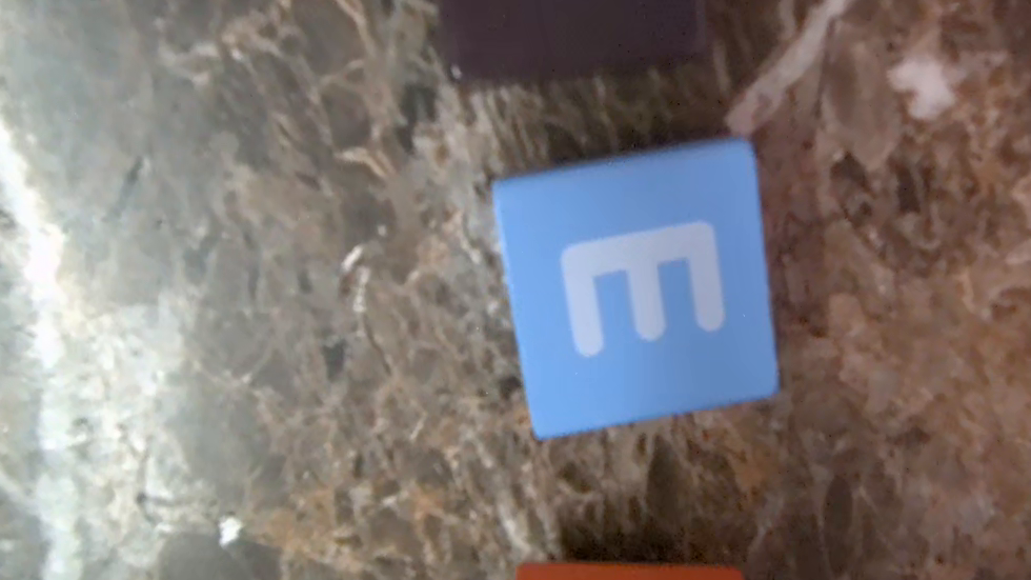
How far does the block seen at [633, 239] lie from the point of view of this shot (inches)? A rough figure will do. 3 inches from the camera.
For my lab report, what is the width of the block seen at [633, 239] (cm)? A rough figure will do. Somewhere near 3 centimetres.
